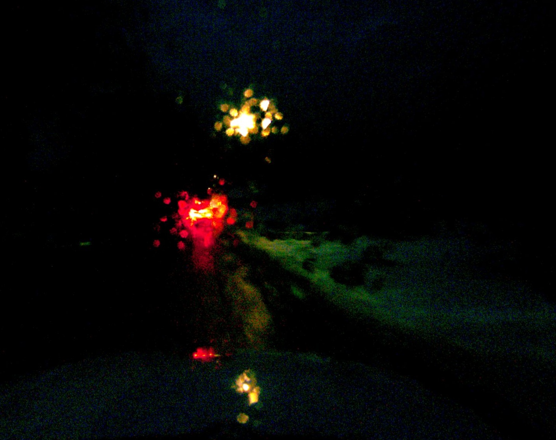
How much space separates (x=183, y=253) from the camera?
39.7 feet

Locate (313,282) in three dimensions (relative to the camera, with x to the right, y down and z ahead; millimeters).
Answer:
(653, 1180, 7563)

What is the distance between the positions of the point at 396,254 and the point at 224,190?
62.6 meters

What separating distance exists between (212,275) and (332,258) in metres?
3.58

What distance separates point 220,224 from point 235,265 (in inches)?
2476

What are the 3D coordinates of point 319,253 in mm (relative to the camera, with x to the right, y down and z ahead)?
(1204, 976, 11933)

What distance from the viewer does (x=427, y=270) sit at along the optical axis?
27.9 feet

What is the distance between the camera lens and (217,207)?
71642 mm

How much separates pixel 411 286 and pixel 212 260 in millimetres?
5748

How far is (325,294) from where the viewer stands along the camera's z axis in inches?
255

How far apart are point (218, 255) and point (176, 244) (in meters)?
4.04

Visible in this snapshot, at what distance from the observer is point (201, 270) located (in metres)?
8.86

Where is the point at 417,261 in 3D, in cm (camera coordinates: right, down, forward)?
(320, 96, 980)

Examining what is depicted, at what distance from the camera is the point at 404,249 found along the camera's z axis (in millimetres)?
12162

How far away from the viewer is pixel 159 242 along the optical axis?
54.8ft

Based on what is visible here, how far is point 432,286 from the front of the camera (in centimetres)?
693

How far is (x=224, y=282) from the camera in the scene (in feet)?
25.5

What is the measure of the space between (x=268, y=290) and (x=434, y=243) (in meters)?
7.99
